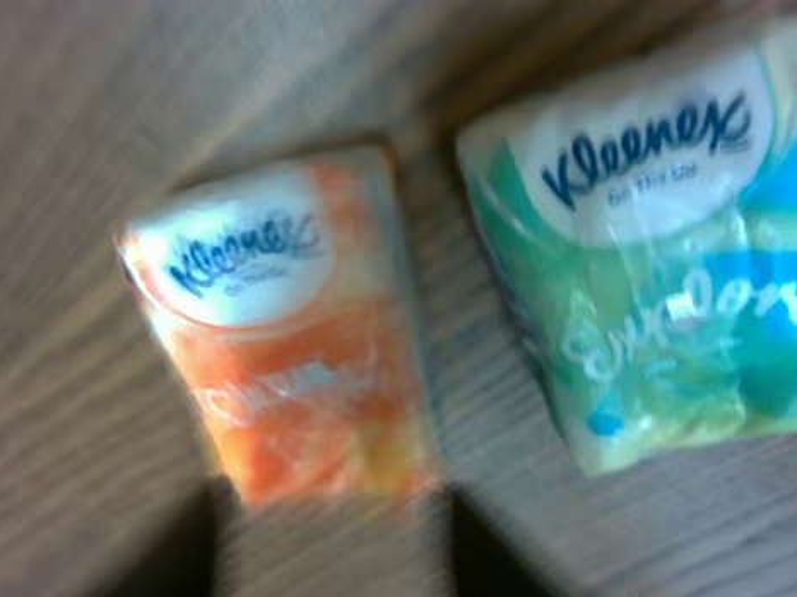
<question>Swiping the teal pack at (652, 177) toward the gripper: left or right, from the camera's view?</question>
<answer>left</answer>
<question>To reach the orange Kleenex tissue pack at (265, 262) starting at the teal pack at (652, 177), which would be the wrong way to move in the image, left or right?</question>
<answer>right</answer>
